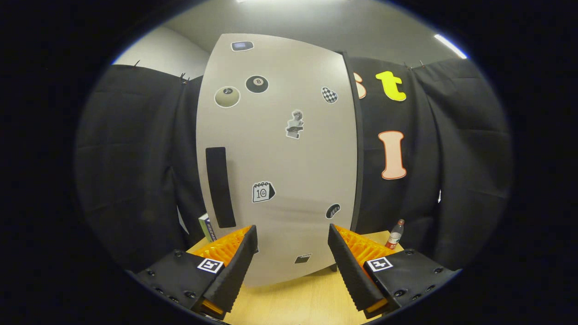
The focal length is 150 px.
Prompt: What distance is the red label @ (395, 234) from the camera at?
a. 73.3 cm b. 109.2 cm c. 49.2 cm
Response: c

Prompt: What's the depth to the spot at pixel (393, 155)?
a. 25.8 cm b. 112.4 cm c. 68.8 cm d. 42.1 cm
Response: c

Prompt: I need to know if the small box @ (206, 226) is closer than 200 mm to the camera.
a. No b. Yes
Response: a

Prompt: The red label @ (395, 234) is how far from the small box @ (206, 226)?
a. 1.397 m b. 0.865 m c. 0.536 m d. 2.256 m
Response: b

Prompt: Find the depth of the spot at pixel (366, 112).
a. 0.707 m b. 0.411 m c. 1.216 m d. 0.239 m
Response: a

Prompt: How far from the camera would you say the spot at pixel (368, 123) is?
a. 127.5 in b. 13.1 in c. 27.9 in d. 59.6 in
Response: c

